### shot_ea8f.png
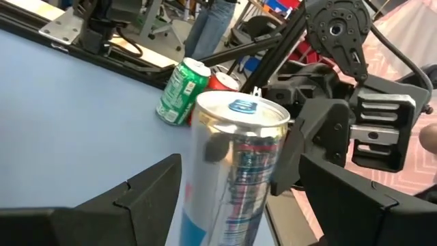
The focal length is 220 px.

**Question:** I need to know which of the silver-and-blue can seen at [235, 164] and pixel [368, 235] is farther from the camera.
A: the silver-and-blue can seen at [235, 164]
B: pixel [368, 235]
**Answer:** A

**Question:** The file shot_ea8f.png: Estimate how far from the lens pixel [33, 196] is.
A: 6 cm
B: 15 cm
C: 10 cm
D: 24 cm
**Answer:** D

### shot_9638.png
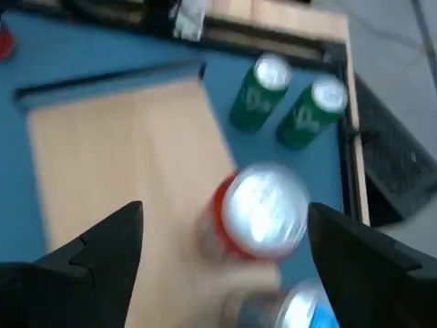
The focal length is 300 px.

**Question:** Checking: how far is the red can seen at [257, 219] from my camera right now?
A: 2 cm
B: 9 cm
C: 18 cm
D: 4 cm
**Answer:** C

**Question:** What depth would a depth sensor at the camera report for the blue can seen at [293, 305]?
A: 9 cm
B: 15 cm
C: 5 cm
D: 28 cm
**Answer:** B

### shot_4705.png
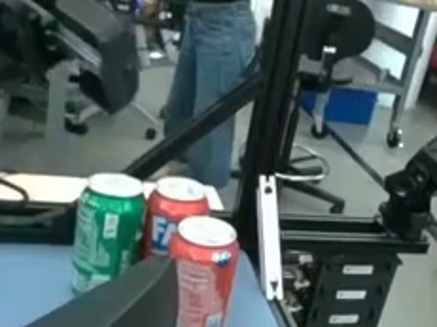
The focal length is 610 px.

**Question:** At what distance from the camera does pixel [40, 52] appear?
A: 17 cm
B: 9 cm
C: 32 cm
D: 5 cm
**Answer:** C

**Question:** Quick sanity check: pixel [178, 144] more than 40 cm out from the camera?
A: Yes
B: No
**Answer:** A

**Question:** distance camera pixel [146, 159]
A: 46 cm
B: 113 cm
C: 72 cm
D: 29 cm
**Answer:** C

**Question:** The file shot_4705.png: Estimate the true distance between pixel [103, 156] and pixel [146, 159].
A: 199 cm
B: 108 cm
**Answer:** A

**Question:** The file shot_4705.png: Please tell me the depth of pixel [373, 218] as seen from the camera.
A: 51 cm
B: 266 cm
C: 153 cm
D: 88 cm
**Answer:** D

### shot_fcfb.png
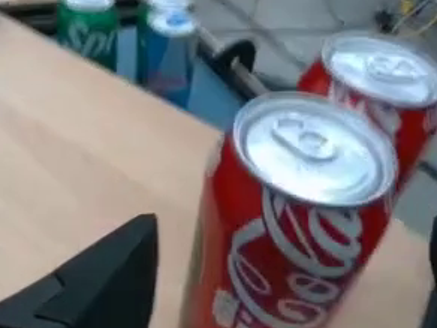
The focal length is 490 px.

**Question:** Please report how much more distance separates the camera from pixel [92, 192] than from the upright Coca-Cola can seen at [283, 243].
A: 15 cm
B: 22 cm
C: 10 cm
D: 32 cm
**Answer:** A

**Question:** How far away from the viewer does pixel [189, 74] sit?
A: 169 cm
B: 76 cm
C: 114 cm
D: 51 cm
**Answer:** D

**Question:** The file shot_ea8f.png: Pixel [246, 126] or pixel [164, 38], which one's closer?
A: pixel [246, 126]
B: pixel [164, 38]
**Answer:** A

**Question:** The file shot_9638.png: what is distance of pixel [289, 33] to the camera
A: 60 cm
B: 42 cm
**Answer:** A

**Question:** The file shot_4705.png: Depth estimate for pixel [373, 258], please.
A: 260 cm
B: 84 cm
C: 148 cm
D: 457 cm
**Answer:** B

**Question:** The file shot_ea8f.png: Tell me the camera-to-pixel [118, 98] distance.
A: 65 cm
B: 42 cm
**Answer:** B

